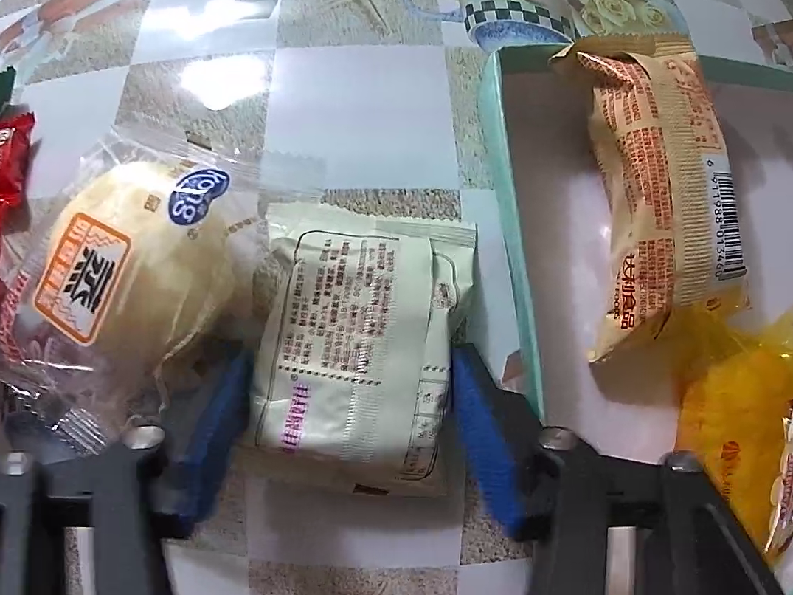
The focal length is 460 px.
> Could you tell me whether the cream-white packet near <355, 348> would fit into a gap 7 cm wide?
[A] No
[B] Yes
[B] Yes
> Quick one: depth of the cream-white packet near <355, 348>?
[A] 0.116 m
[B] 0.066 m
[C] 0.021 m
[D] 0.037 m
[A] 0.116 m
